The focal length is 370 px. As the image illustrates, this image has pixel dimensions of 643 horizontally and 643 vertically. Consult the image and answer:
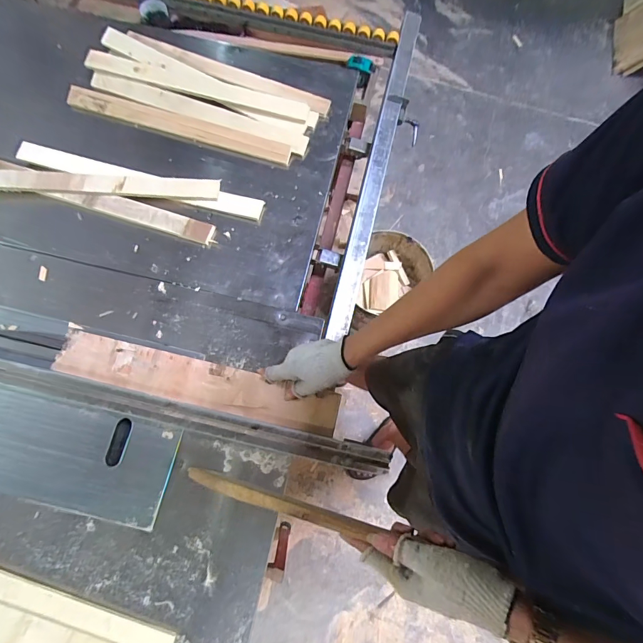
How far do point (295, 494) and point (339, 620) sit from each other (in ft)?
1.328

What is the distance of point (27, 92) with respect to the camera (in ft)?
2.558

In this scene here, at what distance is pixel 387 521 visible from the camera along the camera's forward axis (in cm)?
121.9

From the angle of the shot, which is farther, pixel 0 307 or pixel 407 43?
pixel 407 43

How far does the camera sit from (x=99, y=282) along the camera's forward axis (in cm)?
68.1

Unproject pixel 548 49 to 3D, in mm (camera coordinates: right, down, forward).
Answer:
(963, -1158, 1580)

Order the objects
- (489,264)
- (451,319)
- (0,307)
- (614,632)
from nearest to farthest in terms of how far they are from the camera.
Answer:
(614,632)
(489,264)
(451,319)
(0,307)

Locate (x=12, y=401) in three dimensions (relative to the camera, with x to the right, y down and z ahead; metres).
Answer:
(-0.517, 0.133, 0.620)

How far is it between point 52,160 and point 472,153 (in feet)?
4.768

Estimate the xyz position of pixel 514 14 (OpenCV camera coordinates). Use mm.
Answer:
(851, -1351, 1636)

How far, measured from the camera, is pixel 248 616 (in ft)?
1.833

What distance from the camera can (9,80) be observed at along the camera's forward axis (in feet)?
2.559

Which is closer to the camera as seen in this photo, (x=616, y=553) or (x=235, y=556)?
(x=616, y=553)

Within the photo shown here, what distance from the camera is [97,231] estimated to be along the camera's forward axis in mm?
699

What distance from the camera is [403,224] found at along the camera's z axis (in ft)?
4.861

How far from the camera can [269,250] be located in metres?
0.711

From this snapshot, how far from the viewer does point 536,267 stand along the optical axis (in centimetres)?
41.0

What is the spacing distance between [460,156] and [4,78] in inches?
57.71

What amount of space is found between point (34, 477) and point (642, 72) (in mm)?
2334

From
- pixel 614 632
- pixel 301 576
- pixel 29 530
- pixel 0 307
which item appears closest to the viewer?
pixel 614 632

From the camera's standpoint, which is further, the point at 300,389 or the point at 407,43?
the point at 407,43

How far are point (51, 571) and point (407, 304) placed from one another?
0.657m

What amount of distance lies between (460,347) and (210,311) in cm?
43.4
